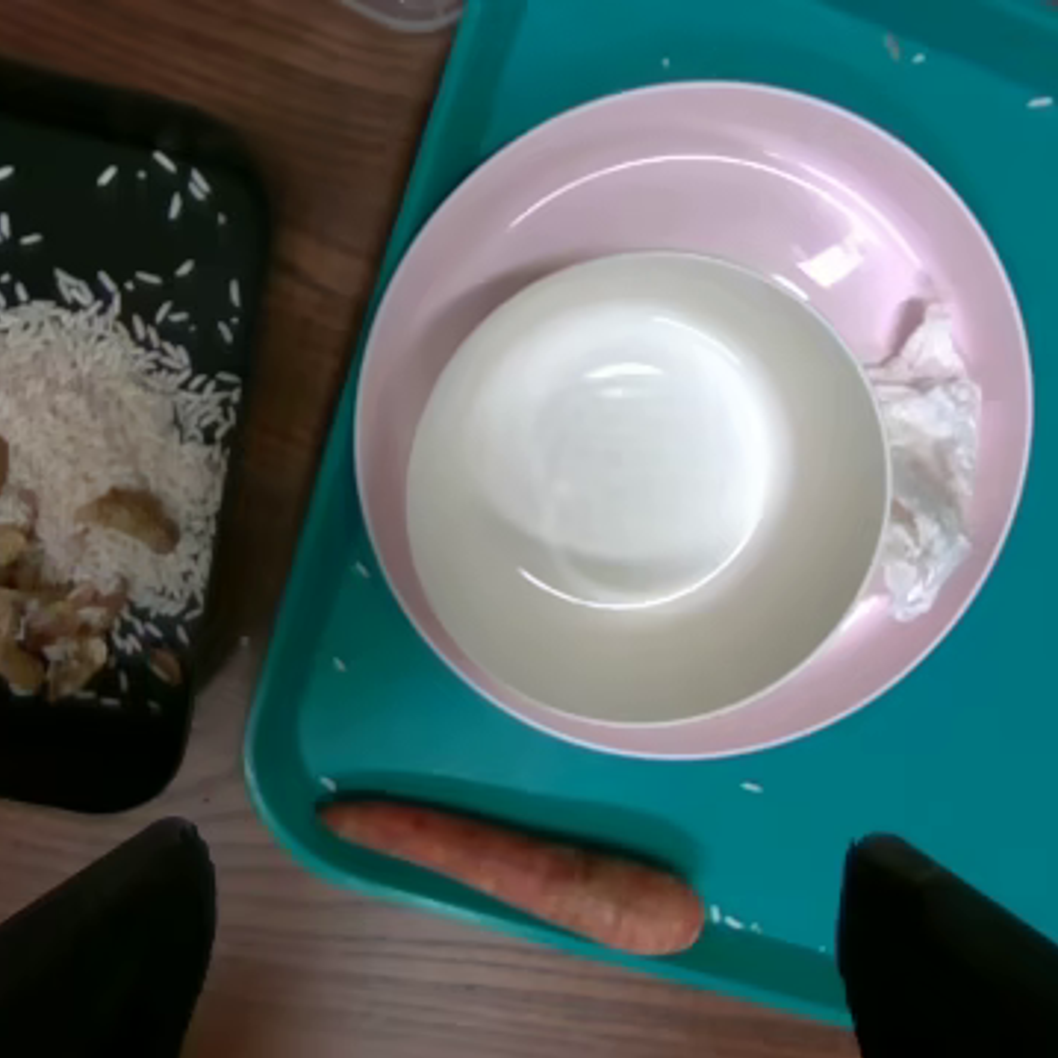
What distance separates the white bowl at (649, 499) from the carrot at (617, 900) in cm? 12.4 cm.
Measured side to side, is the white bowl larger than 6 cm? Yes.
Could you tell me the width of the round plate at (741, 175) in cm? 18.5 cm.
